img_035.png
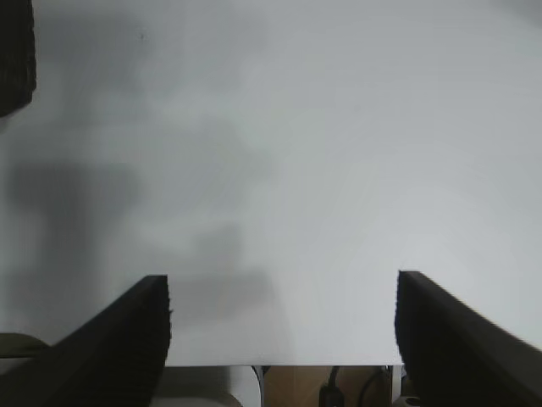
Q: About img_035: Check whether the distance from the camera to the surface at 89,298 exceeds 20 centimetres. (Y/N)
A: Y
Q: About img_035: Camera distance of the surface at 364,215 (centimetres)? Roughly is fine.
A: 30 centimetres
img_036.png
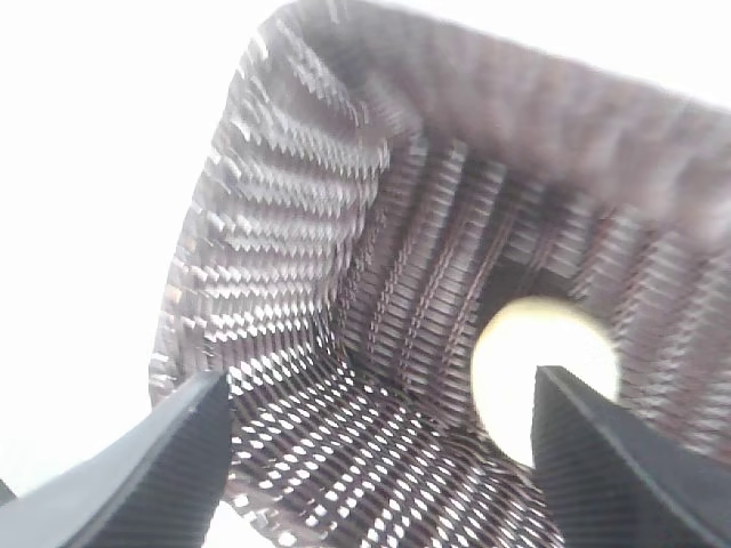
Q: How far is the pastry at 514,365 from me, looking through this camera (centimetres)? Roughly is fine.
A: 28 centimetres
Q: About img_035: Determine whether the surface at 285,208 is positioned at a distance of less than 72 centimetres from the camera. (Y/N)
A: Y
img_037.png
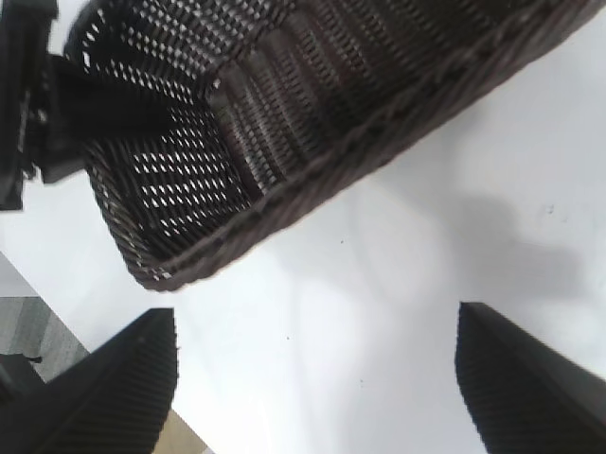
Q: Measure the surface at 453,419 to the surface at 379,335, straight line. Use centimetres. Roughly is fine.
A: 6 centimetres
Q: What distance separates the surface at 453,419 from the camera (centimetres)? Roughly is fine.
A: 25 centimetres
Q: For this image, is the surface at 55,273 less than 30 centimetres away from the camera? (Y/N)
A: N
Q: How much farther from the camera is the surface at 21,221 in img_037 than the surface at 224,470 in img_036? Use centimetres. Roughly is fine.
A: 38 centimetres
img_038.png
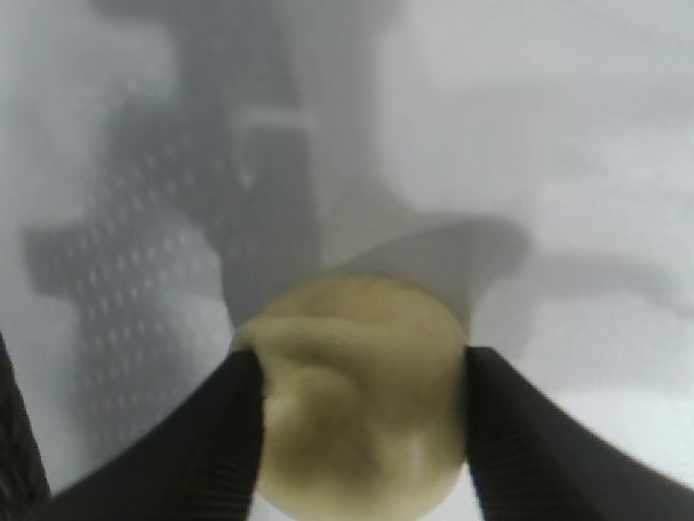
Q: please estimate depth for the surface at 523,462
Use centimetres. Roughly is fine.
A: 8 centimetres
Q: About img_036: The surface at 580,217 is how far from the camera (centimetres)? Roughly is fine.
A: 28 centimetres
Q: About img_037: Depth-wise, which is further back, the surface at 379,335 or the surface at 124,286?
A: the surface at 124,286
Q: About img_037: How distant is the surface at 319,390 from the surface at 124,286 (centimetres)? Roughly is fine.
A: 20 centimetres
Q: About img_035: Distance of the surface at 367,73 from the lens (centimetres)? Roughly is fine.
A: 32 centimetres
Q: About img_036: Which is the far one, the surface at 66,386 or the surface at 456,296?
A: the surface at 66,386
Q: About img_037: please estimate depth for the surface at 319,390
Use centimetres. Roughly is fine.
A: 30 centimetres
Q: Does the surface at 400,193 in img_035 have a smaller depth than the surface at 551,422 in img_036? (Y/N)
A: N
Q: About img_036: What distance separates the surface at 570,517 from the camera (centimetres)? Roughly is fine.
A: 10 centimetres
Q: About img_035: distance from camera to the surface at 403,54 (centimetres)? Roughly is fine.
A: 32 centimetres
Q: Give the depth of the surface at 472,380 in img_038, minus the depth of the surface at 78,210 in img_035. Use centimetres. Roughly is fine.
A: -19 centimetres
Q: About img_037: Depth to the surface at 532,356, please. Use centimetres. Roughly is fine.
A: 9 centimetres
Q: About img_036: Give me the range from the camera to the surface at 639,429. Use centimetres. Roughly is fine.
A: 9 centimetres
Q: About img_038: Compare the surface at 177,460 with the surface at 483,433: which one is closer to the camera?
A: the surface at 177,460
